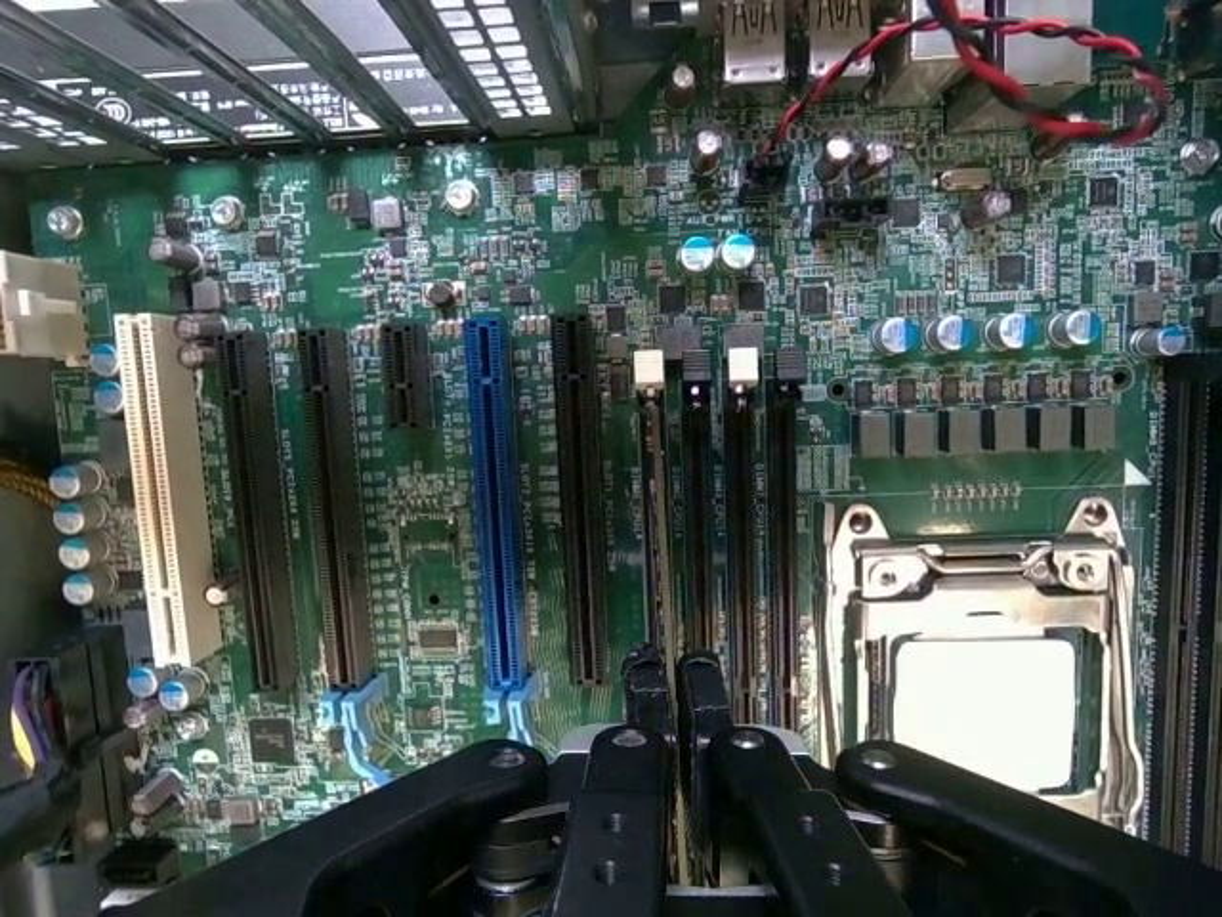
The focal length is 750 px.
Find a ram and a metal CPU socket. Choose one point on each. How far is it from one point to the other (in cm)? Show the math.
Ram: at (667, 537), depth ~ 18.0 cm
Metal CPU socket: at (974, 660), depth ~ 17.9 cm
Difference across the image ~ 7.9 cm
Depth difference = 18.0 - 17.9 = 0.1 cm
Distance = sqrt(difference across the image**2 + depth difference**2) = sqrt(7.9**2 + 0.1**2) = 7.9 cm
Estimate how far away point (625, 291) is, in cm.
18.0
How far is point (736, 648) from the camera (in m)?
0.185
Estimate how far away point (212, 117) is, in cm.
15.9
